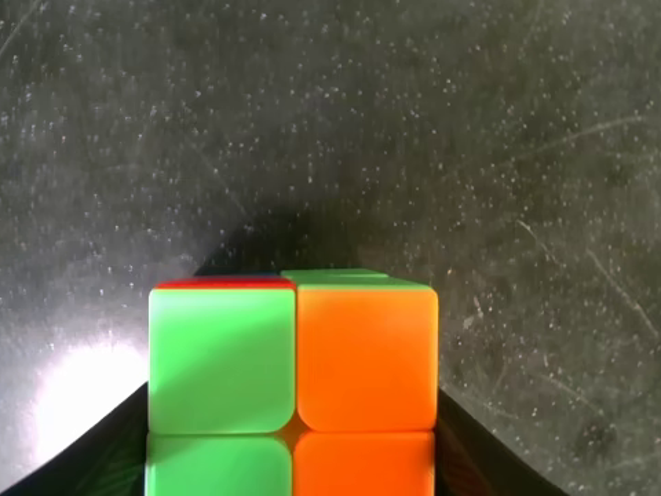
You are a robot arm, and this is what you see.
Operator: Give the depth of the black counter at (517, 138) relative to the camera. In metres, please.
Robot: 0.140 metres
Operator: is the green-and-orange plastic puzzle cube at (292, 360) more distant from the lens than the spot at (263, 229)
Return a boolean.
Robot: False
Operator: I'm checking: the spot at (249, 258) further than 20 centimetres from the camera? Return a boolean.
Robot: False
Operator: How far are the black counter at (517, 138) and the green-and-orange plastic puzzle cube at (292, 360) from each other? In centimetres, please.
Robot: 10.3 centimetres
